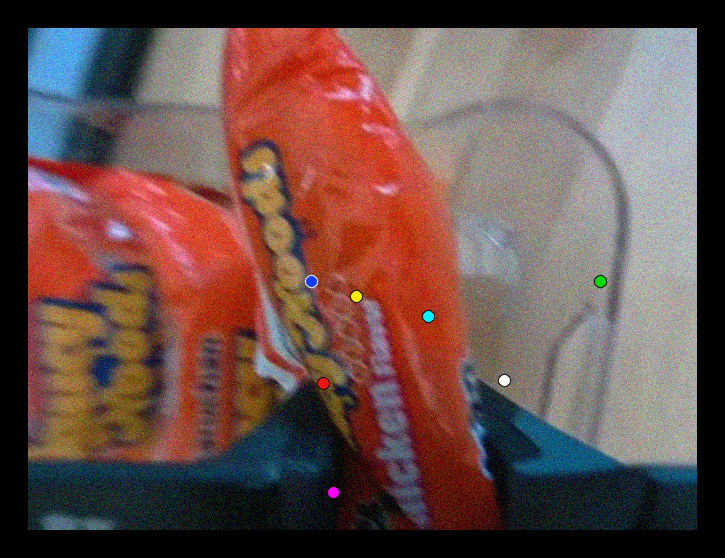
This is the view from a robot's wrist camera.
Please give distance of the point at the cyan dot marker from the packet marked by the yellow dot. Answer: 1.0cm.
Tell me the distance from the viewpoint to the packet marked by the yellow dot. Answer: 6.1cm.
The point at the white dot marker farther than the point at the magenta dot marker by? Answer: 15.0cm.
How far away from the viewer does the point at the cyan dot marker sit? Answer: 6.2cm.
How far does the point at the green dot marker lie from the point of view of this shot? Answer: 20.9cm.
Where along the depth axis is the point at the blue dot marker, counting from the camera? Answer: 6.2cm.
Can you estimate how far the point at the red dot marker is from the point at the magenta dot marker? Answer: 1.6cm.
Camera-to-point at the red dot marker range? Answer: 6.5cm.
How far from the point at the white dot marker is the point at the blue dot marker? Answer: 17.6cm.
